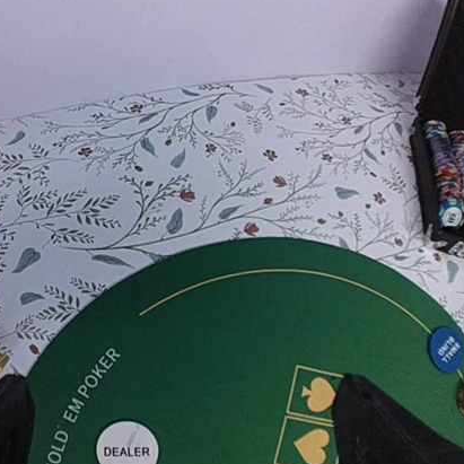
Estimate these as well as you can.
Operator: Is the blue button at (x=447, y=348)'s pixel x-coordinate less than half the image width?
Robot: no
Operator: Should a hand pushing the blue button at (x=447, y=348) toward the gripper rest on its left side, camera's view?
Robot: no
